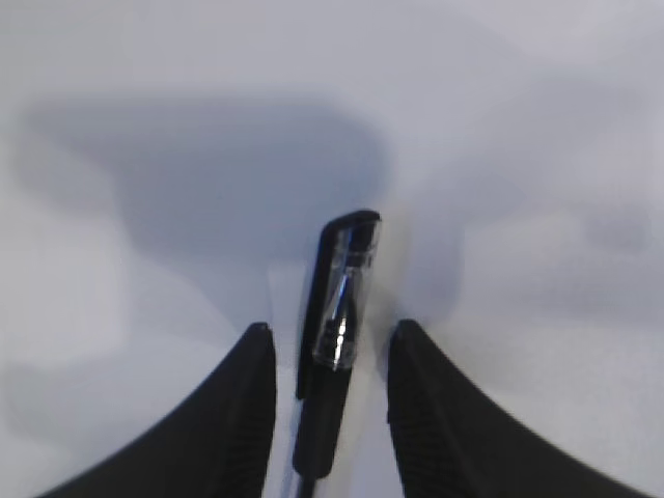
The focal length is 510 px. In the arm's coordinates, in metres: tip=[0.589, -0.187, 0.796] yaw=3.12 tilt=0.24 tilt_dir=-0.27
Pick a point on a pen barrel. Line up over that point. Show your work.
Pen barrel: pixel (324, 404)
Where the gripper would land: (328, 335)
Error right in the picture ≈ 0.001 m
Error up in the picture ≈ -0.011 m
Picture right, in the arm's axes = (cos(yaw), sin(yaw)) = (cos(3.12), sin(3.12)) = (-1.000, 0.022)
Picture up, in the arm's axes = (-sin(yaw), cos(yaw)) = (-0.022, -1.000)
Move = error right × picture right + error up × picture up = 0.001 × (-1.000, 0.022) + (-0.011) × (-0.022, -1.000) = (-0.001, 0.011) m
New position = tip + move = (0.589, -0.187) + (-0.001, 0.011) = (0.588, -0.176) m
Length of the move = √((-0.001)² + 0.011²) = 0.011 m
Lined up before the move (within 0.02 m)? 0.011 < 0.02, so yes
